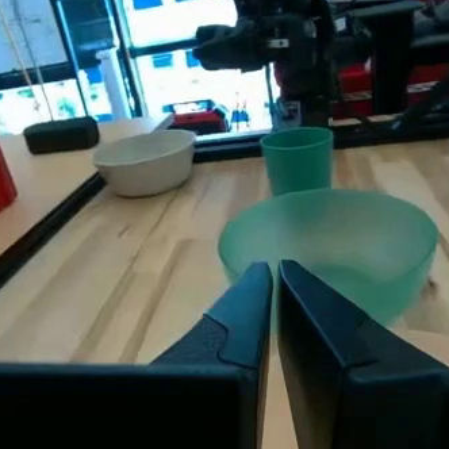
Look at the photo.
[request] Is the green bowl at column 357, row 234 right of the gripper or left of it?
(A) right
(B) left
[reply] (A)
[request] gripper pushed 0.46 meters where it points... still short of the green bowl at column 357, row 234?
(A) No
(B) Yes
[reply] (A)
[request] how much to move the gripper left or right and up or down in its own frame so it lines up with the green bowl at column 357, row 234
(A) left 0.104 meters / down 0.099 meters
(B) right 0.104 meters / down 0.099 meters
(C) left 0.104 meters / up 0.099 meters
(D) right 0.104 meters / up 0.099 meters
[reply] (B)
